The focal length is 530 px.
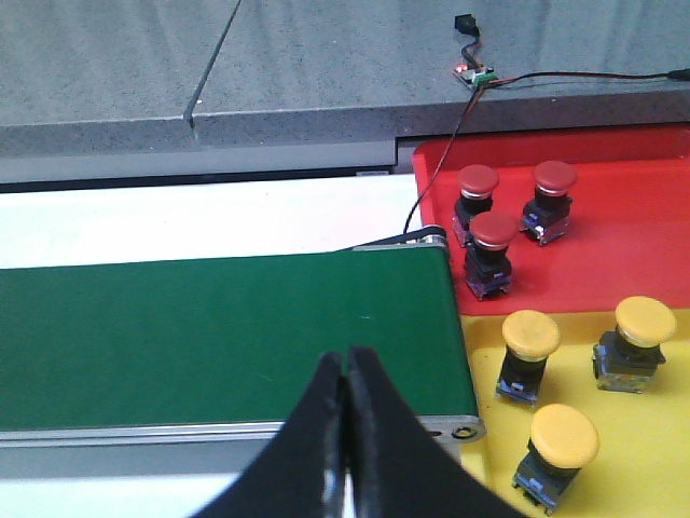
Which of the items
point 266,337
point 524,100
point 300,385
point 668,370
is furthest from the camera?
point 524,100

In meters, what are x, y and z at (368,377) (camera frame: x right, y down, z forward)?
(0.005, 0.024, 0.098)

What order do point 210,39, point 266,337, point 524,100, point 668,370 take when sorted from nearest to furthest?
point 266,337, point 668,370, point 524,100, point 210,39

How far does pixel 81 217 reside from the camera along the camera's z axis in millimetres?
614

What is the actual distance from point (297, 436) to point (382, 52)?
2.051 ft

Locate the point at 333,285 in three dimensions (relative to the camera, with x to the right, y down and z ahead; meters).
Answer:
(-0.006, 0.030, 0.415)

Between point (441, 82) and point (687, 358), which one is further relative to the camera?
point (441, 82)

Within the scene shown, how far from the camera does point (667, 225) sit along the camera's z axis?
1.731ft

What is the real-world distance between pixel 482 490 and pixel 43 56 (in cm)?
81.2

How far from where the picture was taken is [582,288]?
47.9 cm

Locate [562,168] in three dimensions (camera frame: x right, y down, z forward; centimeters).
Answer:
(19.9, -7.0, 48.2)

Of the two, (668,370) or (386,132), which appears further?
(386,132)

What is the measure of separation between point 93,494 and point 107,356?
0.329ft

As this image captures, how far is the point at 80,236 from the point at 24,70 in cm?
25.9

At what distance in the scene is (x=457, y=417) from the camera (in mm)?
331

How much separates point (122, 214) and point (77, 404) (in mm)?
301

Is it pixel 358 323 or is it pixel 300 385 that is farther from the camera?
pixel 358 323

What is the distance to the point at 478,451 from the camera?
357mm

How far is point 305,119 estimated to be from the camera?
0.568 meters

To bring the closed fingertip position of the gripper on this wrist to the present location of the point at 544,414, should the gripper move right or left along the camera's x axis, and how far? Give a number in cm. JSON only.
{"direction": "right", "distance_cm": 11.9}

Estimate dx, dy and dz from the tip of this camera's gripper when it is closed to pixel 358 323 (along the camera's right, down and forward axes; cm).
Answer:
(0.9, 2.4, 27.1)

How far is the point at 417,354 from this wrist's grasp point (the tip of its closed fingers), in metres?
0.257

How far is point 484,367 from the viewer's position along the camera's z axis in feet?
1.416

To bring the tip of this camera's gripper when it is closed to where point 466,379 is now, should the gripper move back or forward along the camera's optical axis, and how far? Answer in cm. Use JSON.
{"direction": "forward", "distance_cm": 23.5}

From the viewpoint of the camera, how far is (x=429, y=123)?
1.867ft

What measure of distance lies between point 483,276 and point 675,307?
147 millimetres

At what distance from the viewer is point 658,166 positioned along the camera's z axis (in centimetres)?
59.3
